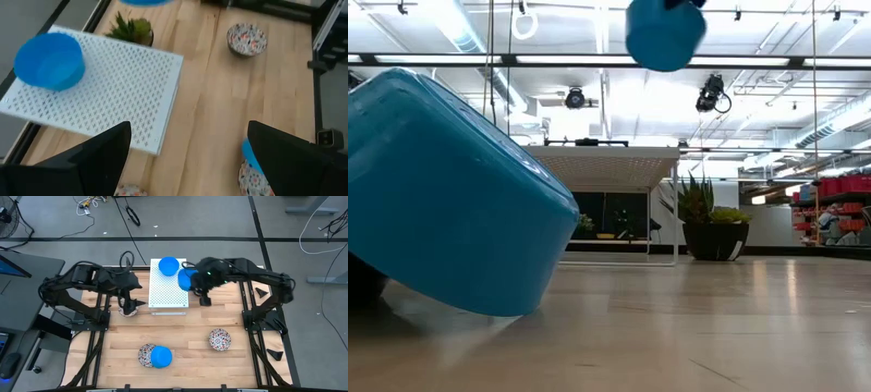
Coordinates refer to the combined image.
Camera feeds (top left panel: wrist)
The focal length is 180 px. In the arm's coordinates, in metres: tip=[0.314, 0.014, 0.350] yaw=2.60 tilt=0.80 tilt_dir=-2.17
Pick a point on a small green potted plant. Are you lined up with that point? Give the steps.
Small green potted plant: pixel (131, 29)
Going straight down, the gripper lands at: (173, 170)
Gap right in the image ≈ -0.113 m
Gap up in the image ≈ 0.338 m
Image right, in the arm's axes = (cos(yaw), sin(yaw)) = (cos(2.60), sin(2.60)) = (-0.857, 0.516)
Image up, in the arm's axes = (-sin(yaw), cos(yaw)) = (-0.516, -0.857)
Move = gap right × image right + gap up × image up = -0.113 × (-0.857, 0.516) + 0.338 × (-0.516, -0.857) = (-0.078, -0.348) m
Target = tip + move = (0.314, 0.014) + (-0.078, -0.348) = (0.236, -0.334) m
Distance to move = √((-0.078)² + (-0.348)²) = 0.357 m
Lined up (within 0.02 m)? 0.357 ≥ 0.02, so no
